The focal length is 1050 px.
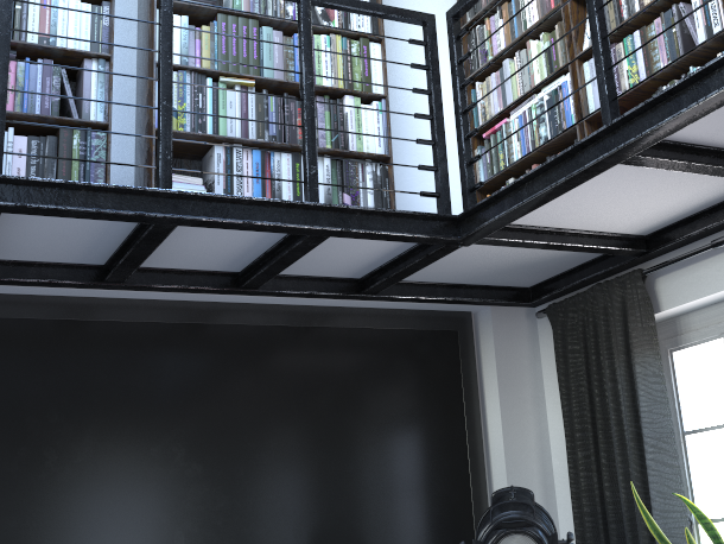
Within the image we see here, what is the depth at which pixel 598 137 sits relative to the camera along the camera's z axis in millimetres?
3093

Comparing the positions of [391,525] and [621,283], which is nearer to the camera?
[621,283]

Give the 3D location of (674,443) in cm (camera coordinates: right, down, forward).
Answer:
(120, 66, 403)

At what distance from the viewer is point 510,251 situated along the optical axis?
4.29 m

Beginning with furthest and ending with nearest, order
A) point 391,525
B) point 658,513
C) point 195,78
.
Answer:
point 391,525 > point 195,78 > point 658,513

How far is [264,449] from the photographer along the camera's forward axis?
4424 mm

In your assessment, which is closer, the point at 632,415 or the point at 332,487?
the point at 632,415

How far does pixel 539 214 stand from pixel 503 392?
1.26 meters

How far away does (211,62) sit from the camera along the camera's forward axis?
431cm

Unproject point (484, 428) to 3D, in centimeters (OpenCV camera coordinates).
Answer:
(57, 72, 491)

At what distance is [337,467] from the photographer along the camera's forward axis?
4.53m

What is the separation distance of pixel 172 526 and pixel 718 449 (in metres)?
2.13

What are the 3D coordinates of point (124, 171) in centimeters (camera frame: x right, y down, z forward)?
(-96, -41, 435)

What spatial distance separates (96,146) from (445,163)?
132cm

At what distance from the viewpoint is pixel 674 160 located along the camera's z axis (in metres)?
3.13

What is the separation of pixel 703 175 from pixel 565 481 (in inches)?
70.8

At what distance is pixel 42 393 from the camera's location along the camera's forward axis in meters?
4.12

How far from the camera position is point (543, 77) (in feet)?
15.0

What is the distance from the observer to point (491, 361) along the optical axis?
488 cm

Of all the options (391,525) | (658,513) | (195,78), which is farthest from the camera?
(391,525)

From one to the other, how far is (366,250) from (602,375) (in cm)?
114

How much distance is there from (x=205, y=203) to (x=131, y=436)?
1201 millimetres

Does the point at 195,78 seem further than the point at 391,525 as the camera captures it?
No
